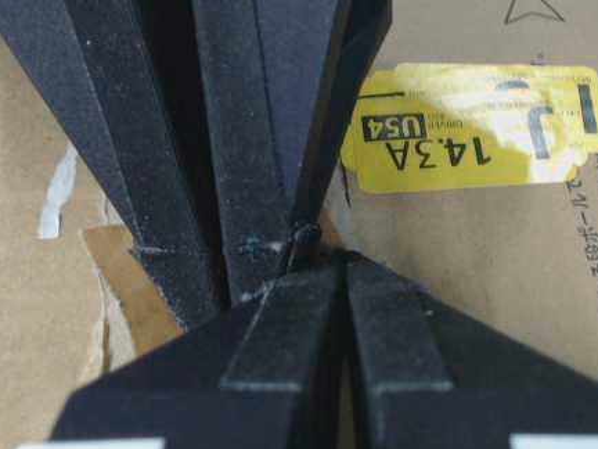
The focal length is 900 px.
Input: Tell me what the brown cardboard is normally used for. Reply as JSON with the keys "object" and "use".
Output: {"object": "cardboard", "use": "packing and shipping goods"}
Input: Distance from the spot at pixel (x=270, y=214) to the spot at pixel (x=190, y=275)? (in cm) Return JSON.
Output: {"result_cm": 1.7}
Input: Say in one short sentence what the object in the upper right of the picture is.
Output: It is a glossy yellow label with black printing, stuck on cardboard.
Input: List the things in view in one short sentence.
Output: There are black gripper fingers, brown cardboard, a yellow printed label, a strip of brown tape and some handwritten marks.
Input: Calculate the distance from the spot at pixel (x=241, y=63) to the yellow sticker at (x=469, y=147). (in cm) Return JSON.
Output: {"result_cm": 8.8}
